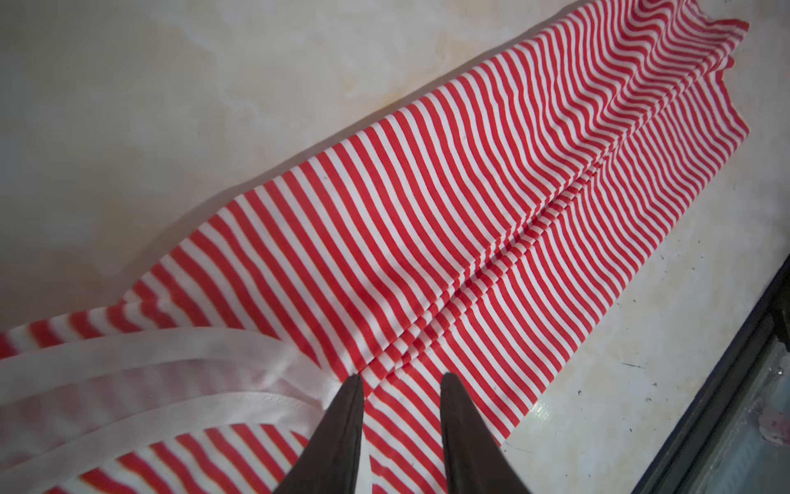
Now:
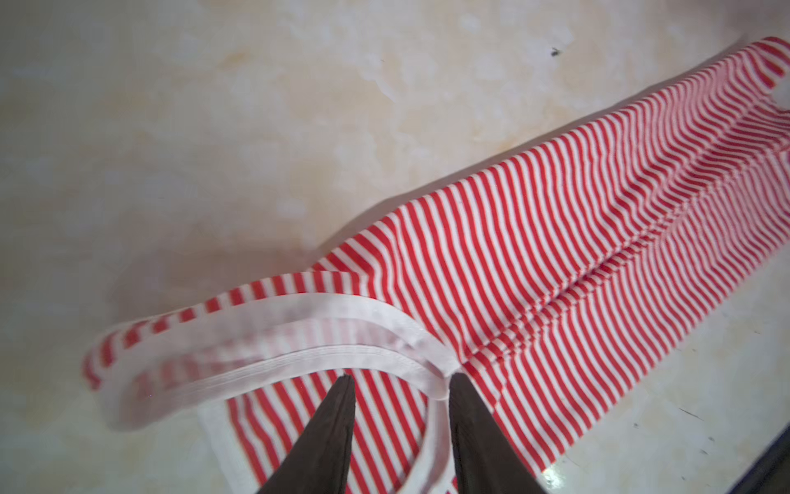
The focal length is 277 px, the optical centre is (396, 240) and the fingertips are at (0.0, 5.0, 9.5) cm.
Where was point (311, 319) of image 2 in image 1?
[116, 374]
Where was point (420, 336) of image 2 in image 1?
[288, 363]
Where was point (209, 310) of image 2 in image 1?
out of view
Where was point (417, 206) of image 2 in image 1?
[263, 193]
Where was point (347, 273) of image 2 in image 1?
[165, 300]
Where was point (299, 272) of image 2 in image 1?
[85, 311]
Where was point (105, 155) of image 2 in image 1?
out of view
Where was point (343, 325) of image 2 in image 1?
[173, 372]
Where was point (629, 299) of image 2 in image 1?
[560, 262]
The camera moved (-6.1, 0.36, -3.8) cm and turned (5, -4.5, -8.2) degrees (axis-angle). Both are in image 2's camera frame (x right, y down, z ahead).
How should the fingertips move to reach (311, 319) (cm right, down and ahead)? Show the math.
In image 1: (116, 374)
Lens distortion: small
With the camera's turn undone = (116, 374) rotated by (-5, 4.5, 8.2) degrees = (130, 354)
Parallax in x = 130 - 311 = -181 px
Pixels from centre = 130 - 396 = -266 px
Depth = (focal length × move right - pixels from centre × move ahead) / parallax = (277 × (-6.1) - (-266) × (-3.8)) / (-181) = (-1689.7 - 1010.8) / (-181) = -2700.5 / (-181) = 14.9 cm
Right of the camera ≈ -4.6 cm
Down from the camera ≈ 4.0 cm
From the fingertips = (right, down, depth) - fingertips = (-4.6, 4.0, 14.9) - (0.0, 5.0, 9.5) = (-4.6, -1.0, 5.4) cm
Would the fingertips close on that exact spot? no
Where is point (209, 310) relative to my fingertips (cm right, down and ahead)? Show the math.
In image 1: out of view, so can't triangulate
Estimated depth ≈ 13.5 cm
Right of the camera ≈ -9.2 cm
Down from the camera ≈ 3.2 cm
From the fingertips = (right, down, depth) - fingertips = (-9.2, 3.2, 13.5) - (0.0, 5.0, 9.5) = (-9.2, -1.8, 4.0) cm
Would the fingertips close on that exact spot? no
